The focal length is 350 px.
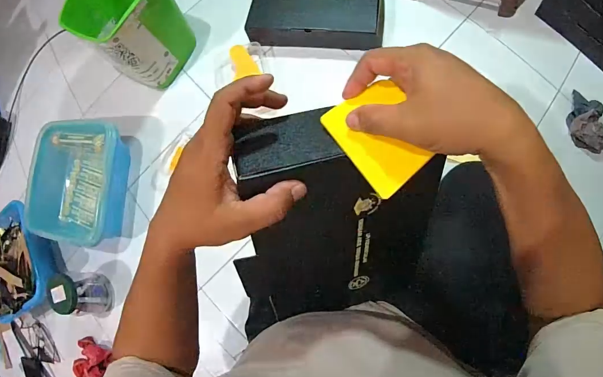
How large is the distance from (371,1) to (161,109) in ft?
1.82

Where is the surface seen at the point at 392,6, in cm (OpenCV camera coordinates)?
(22.1, -44.0, 75.8)

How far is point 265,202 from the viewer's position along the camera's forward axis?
0.28 m

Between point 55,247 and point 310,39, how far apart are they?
0.83 metres

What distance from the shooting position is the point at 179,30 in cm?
73.9

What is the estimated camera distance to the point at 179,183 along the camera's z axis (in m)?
0.28

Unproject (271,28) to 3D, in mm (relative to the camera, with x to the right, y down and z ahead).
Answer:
(-71, -362, 742)

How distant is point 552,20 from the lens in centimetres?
65.8

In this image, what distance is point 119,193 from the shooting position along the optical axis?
0.72 metres

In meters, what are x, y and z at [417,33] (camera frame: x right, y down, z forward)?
(0.274, -0.359, 0.741)

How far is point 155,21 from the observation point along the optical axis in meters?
0.64

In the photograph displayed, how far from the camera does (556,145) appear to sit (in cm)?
64.3

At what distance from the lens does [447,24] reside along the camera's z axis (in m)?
0.74

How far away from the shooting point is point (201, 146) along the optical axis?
0.27 metres
